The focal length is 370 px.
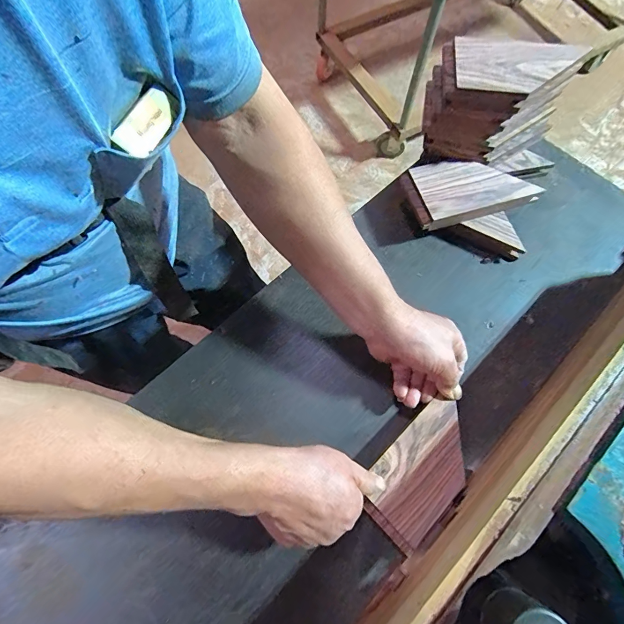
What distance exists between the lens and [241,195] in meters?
0.358

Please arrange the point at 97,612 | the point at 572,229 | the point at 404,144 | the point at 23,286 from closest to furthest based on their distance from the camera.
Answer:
the point at 23,286, the point at 97,612, the point at 572,229, the point at 404,144

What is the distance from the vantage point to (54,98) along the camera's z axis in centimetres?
19.8

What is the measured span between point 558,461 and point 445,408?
109mm

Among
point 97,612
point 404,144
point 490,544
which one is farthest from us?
point 404,144

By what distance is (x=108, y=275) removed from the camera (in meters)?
0.380

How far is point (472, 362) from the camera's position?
45.4 centimetres

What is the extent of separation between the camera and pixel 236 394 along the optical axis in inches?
17.08

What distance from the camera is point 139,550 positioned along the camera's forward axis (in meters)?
0.373

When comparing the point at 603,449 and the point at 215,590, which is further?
the point at 215,590

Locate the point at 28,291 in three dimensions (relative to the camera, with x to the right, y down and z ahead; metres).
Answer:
(-0.249, -0.018, 0.327)

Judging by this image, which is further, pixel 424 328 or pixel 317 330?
pixel 317 330

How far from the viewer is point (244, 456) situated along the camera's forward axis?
29.8cm

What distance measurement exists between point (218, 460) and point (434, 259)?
1.170 ft

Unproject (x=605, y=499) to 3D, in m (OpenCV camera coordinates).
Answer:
(0.229, 0.146, 0.291)

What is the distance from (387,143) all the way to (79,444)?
59.18 inches

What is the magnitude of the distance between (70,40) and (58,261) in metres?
0.186

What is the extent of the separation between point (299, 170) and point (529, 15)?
2.370 metres

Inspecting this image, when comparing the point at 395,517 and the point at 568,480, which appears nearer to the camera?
the point at 568,480

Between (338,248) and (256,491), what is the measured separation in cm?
21.7

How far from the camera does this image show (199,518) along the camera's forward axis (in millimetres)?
383

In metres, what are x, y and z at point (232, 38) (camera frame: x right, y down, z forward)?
(-0.056, -0.192, 0.262)

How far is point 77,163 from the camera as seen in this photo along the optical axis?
0.233m
